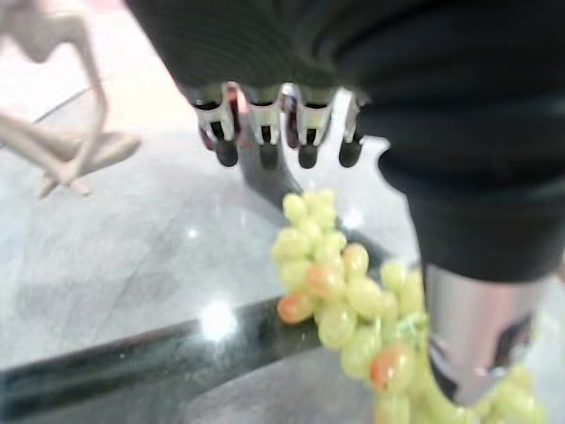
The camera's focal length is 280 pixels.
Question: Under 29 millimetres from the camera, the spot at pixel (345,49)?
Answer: No

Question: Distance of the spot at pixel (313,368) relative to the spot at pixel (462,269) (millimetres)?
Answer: ~188 millimetres

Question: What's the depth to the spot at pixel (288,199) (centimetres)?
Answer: 28.7 centimetres or so.

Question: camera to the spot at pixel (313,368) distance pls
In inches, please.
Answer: I'd say 8.4 inches.

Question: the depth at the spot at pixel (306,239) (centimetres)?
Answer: Estimated at 24.6 centimetres.

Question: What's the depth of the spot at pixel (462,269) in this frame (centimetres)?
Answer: I'd say 5.5 centimetres.

